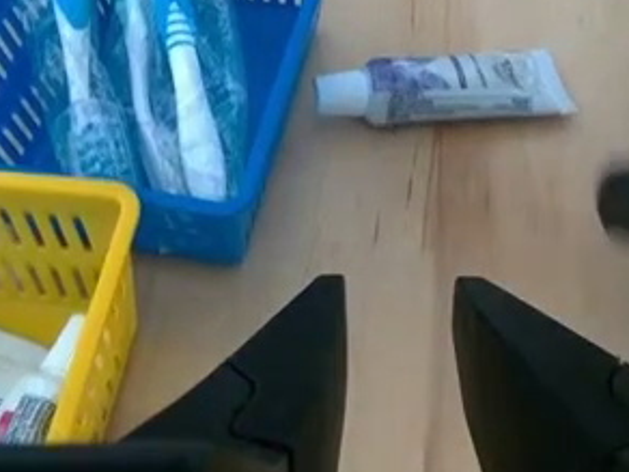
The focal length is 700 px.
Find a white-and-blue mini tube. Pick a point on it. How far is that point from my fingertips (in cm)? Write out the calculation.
Where the fingertips would meet: at (404, 313), depth ≈ 11.0 cm
White-and-blue mini tube: at (446, 87), depth ≈ 26.0 cm
Forward = object depth - fingertip depth = 26.0 - 11.0 = 15.0 cm
Right of the fingertips ≈ 3.0 cm
Down from the fingertips ≈ -5.8 cm
Distance = sqrt(forward^2 + right^2 + down^2) = sqrt(15.0^2 + 3.0^2 + (-5.8)^2) = 16.4 cm
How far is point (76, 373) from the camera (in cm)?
15.7
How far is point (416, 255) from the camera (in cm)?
24.0
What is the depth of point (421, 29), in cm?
30.4
